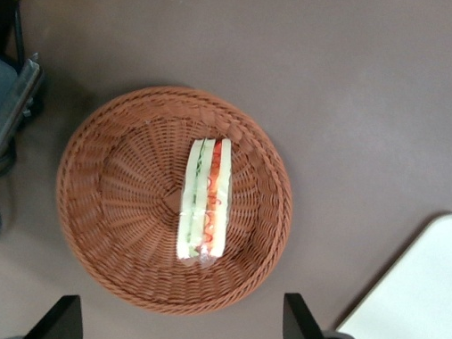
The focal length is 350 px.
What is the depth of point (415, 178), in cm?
45.0
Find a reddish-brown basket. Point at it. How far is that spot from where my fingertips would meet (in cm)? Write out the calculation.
Where the fingertips would meet: pixel (202, 295), depth ≈ 16.3 cm
Reddish-brown basket: pixel (125, 158), depth ≈ 45.7 cm
Forward = object depth - fingertip depth = 45.7 - 16.3 = 29.4 cm
Right of the fingertips ≈ -12.4 cm
Down from the fingertips ≈ -8.8 cm
Total distance = √(forward² + right² + down²) = √(29.4² + (-12.4)² + (-8.8)²) = 33.1 cm
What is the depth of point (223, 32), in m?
0.425
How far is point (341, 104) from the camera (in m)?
0.435
